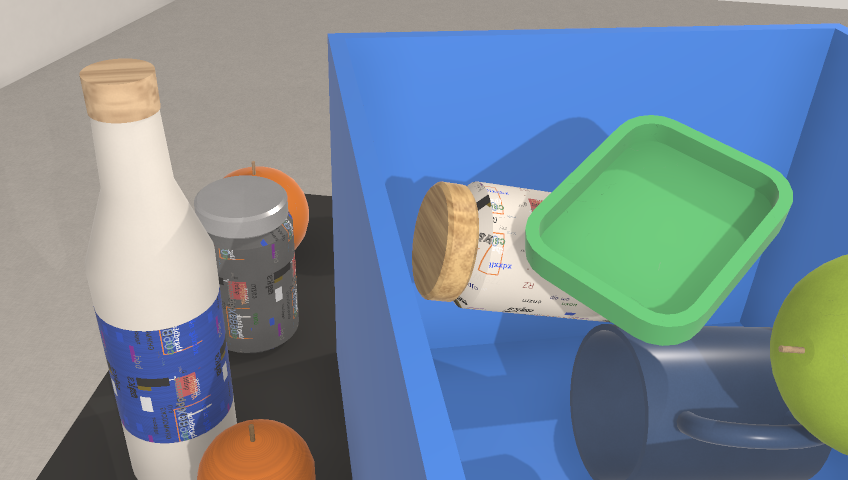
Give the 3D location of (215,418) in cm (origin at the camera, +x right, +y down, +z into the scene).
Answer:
(-11.1, 9.5, 42.0)

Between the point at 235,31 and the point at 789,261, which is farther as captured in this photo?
the point at 235,31

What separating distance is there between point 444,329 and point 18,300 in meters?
1.846

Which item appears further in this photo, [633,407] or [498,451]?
[498,451]

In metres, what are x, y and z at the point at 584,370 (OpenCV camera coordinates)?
(0.086, 0.070, 0.425)

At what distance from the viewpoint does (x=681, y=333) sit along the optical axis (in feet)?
1.035

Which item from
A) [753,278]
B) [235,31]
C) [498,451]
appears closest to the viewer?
[498,451]

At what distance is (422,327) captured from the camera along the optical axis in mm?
216

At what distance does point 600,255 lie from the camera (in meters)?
0.349

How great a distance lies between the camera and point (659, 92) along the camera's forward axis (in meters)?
0.460

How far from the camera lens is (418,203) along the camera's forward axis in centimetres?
47.3

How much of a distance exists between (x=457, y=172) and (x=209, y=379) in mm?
181

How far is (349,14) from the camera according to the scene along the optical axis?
414.5 centimetres

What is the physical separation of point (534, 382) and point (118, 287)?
271 millimetres

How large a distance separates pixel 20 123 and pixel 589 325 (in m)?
2.889

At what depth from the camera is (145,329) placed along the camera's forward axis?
370mm

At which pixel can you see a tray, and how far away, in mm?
(657, 227), 355 mm

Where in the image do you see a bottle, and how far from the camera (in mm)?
(153, 282), 358 mm

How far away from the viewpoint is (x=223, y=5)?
419.2 cm
